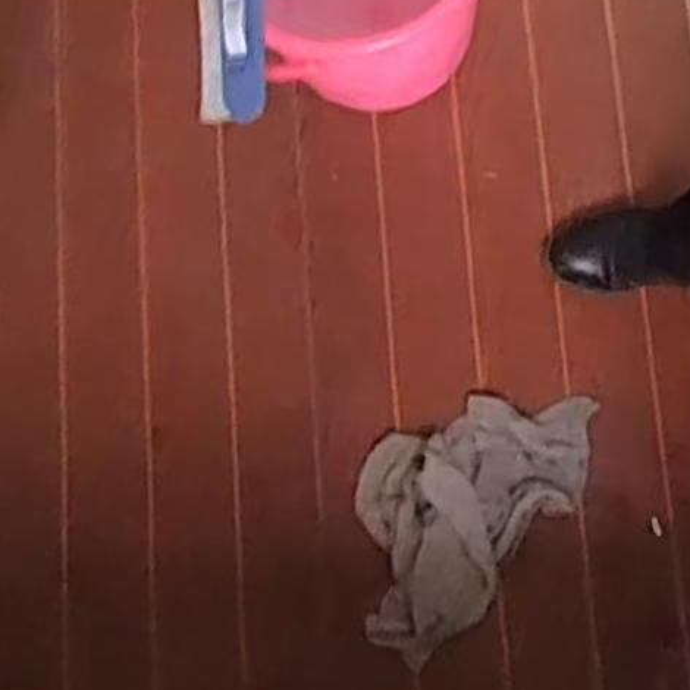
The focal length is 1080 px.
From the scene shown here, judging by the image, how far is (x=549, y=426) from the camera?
123.9 cm

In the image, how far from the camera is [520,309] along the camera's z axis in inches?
50.43

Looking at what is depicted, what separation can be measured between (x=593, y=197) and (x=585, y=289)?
0.139 metres

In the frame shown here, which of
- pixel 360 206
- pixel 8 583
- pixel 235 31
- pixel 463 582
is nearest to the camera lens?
pixel 235 31

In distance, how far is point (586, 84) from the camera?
128.5cm

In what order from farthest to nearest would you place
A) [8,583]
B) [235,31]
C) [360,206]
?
[8,583]
[360,206]
[235,31]

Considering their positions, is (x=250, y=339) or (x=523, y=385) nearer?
(x=523, y=385)

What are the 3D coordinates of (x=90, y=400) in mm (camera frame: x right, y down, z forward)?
(-314, 65, 1406)

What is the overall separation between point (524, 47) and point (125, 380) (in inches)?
25.82

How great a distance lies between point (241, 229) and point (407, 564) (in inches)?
17.86

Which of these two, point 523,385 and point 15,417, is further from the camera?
point 15,417

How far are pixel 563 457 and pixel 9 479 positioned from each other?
0.789 meters

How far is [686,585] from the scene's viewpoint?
1.221m

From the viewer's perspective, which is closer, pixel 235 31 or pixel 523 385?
pixel 235 31

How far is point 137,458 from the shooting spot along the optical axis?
4.670 ft

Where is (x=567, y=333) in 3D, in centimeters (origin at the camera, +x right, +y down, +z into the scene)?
(26.1, -1.3, 124.8)

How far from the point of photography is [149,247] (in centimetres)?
143.7

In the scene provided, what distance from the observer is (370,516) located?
4.068ft

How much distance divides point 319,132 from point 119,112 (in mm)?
272

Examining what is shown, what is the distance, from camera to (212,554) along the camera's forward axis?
144.1 cm

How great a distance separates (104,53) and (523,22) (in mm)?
533

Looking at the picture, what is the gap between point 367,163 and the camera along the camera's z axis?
4.389 ft

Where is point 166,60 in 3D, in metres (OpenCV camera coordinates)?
(-0.231, -0.372, 1.414)
